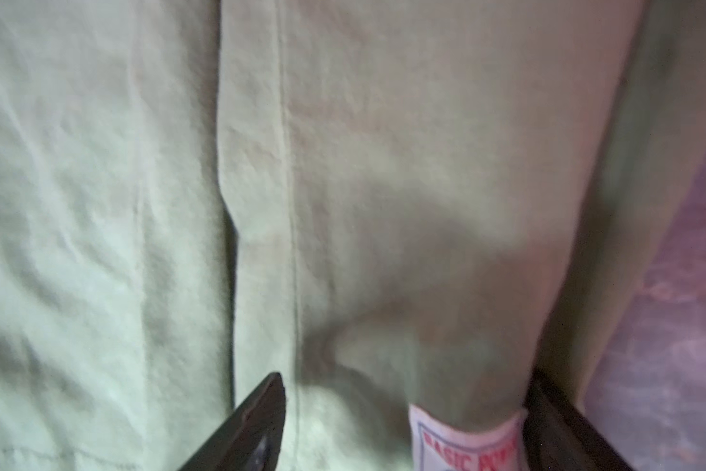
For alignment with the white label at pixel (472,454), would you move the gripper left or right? Right, as far as I can tell.
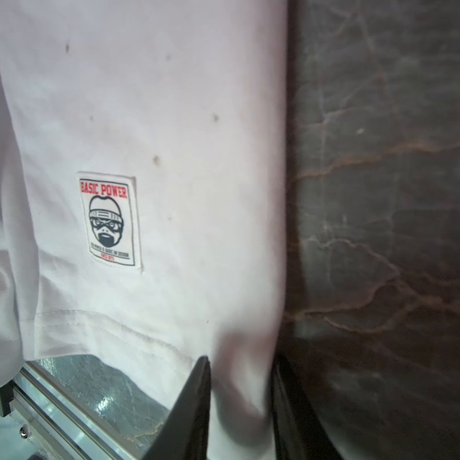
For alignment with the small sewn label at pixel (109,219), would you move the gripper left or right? Left, as far as I can tell.
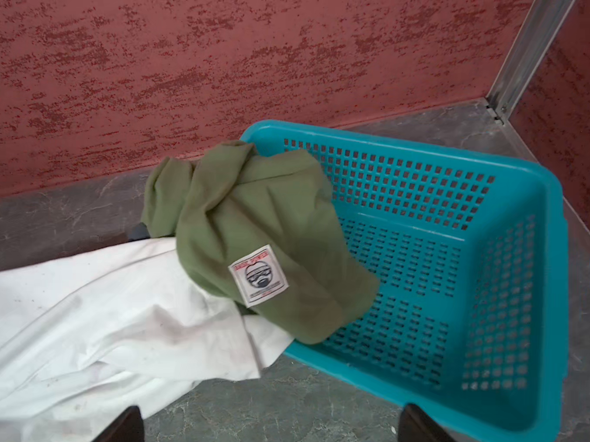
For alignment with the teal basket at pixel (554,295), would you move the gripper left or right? Right, as far as I can tell.
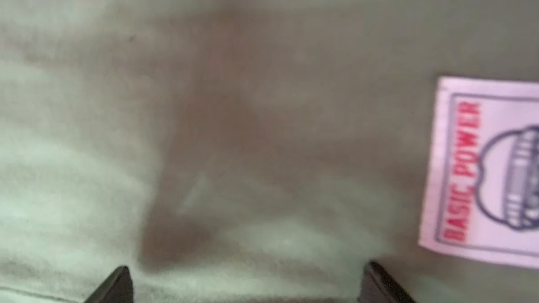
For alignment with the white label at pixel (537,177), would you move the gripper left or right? Right, as far as I can tell.
